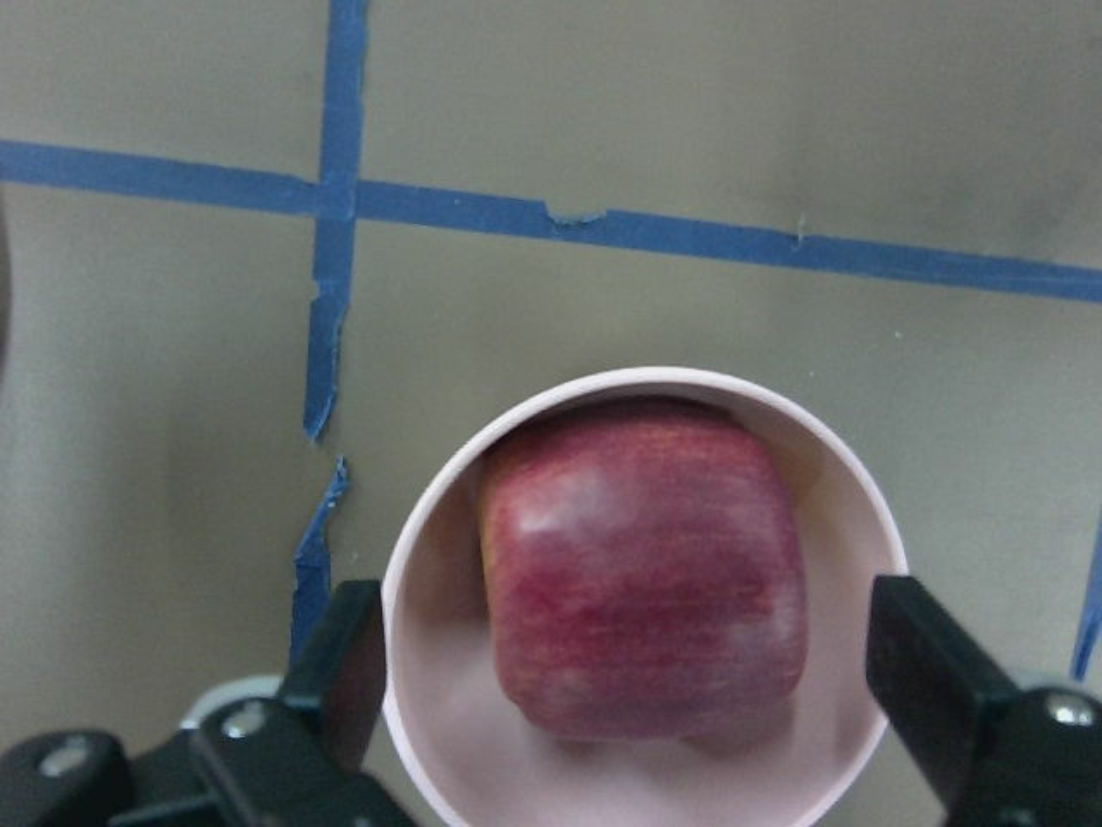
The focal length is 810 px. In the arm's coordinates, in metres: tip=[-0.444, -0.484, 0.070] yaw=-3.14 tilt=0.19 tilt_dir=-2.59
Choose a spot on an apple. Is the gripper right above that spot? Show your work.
Apple: at (644, 564)
Where the gripper would land: (614, 592)
Gap right in the image: about 0.007 m
Gap up in the image: about 0.006 m
Image right, in the arm's axes = (cos(yaw), sin(yaw)) = (cos(-3.14), sin(-3.14)) = (-1.000, -0.002)
Image up, in the arm's axes = (-sin(yaw), cos(yaw)) = (0.002, -1.000)
Move = gap right * image right + gap up * image up = 0.007 * (-1.000, -0.002) + 0.006 * (0.002, -1.000) = (-0.007, -0.006) m
Target = tip + move = (-0.444, -0.484) + (-0.007, -0.006) = (-0.451, -0.490) m
Length of the move = sqrt((-0.007)^2 + (-0.006)^2) = 0.009 m
Lined up (within 0.02 m)? 0.009 < 0.02, so yes
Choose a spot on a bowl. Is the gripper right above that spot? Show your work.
Bowl: at (488, 771)
Where the gripper would land: (614, 592)
Gap right in the image: about -0.026 m
Gap up in the image: about -0.052 m
Image right, in the arm's axes = (cos(yaw), sin(yaw)) = (cos(-3.14), sin(-3.14)) = (-1.000, -0.002)
Image up, in the arm's axes = (-sin(yaw), cos(yaw)) = (0.002, -1.000)
Move = gap right * image right + gap up * image up = -0.026 * (-1.000, -0.002) + (-0.052) * (0.002, -1.000) = (0.026, 0.052) m
Target = tip + move = (-0.444, -0.484) + (0.026, 0.052) = (-0.418, -0.432) m
Length of the move = sqrt(0.026^2 + 0.052^2) = 0.058 m
Lined up (within 0.02 m)? 0.058 >= 0.02, so no
